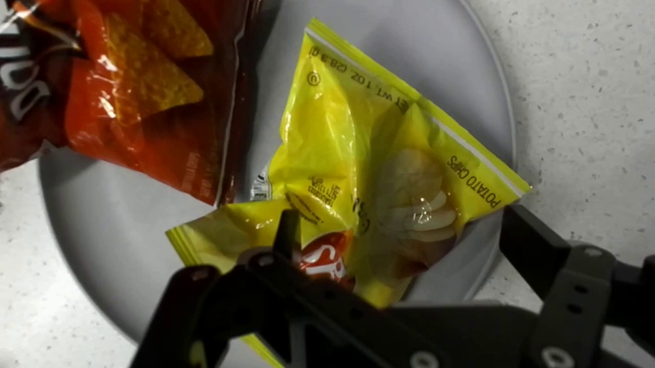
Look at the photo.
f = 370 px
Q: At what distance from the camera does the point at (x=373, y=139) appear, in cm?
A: 16.4 centimeters.
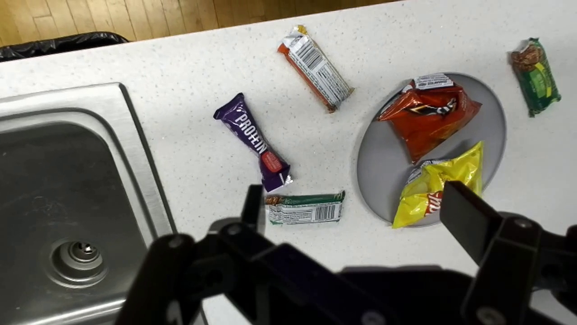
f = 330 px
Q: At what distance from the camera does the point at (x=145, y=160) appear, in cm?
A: 45.2 centimeters.
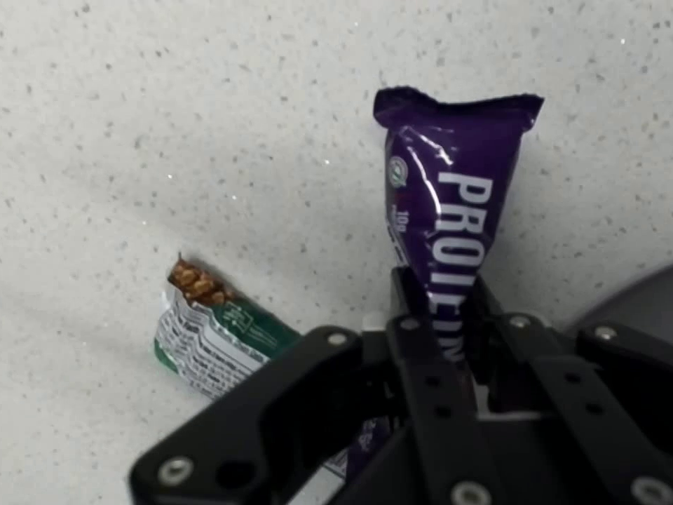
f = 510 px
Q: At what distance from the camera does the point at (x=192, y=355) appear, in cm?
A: 21.7 centimeters.
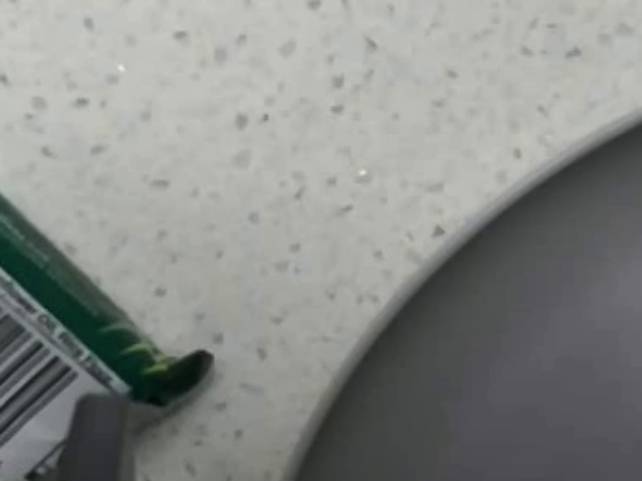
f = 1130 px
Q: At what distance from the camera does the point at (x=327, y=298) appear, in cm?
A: 23.3 centimeters.
